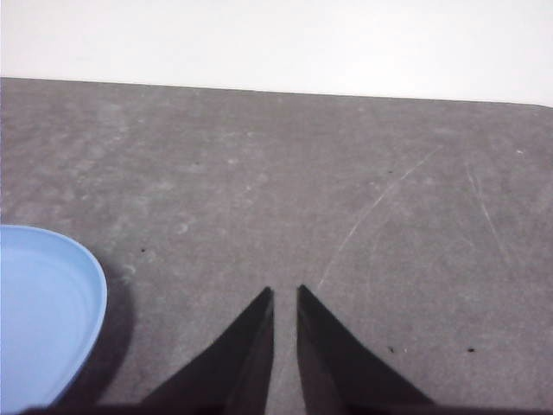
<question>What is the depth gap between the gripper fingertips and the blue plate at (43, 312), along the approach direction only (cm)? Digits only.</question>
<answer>11.6</answer>
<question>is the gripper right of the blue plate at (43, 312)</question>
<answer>Yep</answer>
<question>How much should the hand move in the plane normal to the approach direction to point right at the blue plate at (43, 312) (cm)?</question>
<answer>left by 16.2, down by 9.0</answer>
